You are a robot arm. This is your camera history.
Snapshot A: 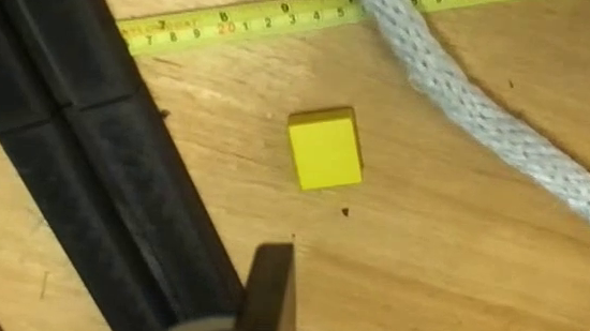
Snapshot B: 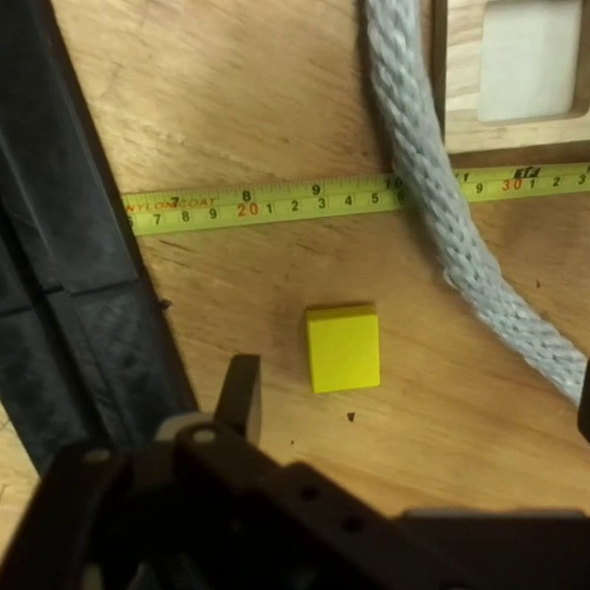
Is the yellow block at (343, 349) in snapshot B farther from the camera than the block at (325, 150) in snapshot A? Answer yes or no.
no
